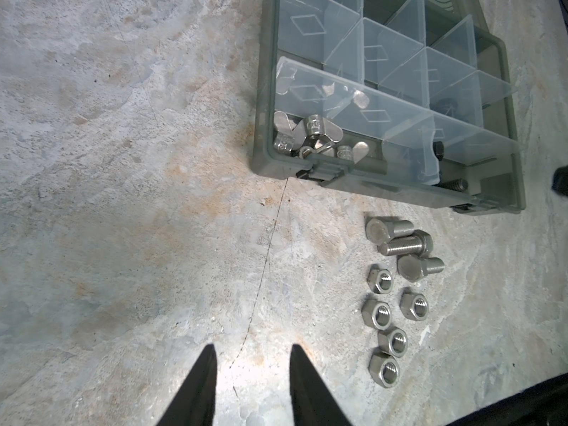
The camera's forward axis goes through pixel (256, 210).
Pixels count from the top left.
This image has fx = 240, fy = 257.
Prompt: In millimeters, how far is the silver screw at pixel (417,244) from the fingertips along x, y and z, given camera axes x right, y down, z forward? Positive values mean it lies in that axis's positive direction from the fingertips.
Response: (166, -26, 146)

